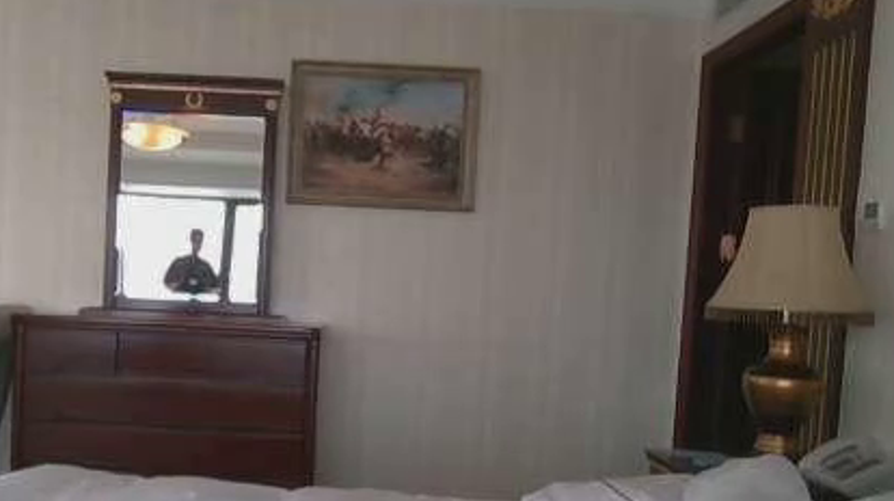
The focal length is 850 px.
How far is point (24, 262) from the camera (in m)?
3.634
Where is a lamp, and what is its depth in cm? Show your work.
Location: (793, 277)
Edge pixels: (753, 208), (817, 400)
Span in the image = sqrt((817 - 753)**2 + (400 - 208)**2) = 202 px
Physical span ~ 56.7 cm
Distance = focal length * physical span / span in the image = 850 * 56.7 / 202 = 238.6 cm
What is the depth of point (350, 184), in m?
3.633
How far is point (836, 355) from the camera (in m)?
2.528
